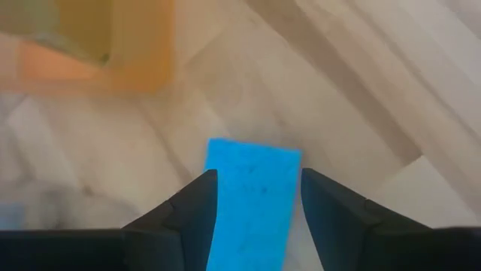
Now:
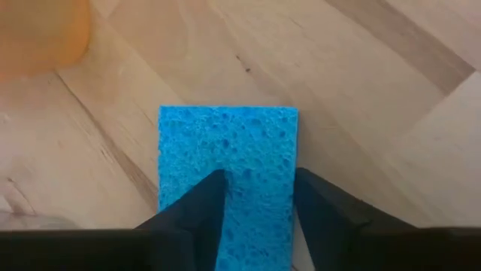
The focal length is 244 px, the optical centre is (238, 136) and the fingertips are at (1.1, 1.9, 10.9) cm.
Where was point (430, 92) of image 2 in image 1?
[393, 162]
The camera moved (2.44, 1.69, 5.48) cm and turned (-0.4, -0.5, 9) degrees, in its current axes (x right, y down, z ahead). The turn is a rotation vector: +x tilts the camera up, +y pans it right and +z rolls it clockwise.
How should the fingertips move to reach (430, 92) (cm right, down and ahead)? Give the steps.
In image 1: (393, 162)
Lens distortion: small
With the camera's turn undone = (393, 162) rotated by (0.4, 0.5, -9) degrees = (398, 136)
Shift in y = 136 - 92 = 44 px
Pixels from centre = 136 - 136 = 0 px
Depth = (focal length * move down - pixels from centre * move ahead) / shift = (244 * 1.69 - 0 * 5.48) / 44 = (412.36 - 0) / 44 = 412.36 / 44 = 9.4 cm
Right of the camera = (x - centre x) * depth / focal length = (430 - 238) * 9.4 / 244 = 7.4 cm
Down from the camera = (y - centre y) * depth / focal length = (92 - 136) * 9.4 / 244 = -1.7 cm
From the fingertips = (right, down, depth) - fingertips = (7.4, -1.7, 9.4) - (1.1, 1.9, 10.9) = (6.3, -3.6, -1.5) cm
Would the fingertips close on that exact spot? no
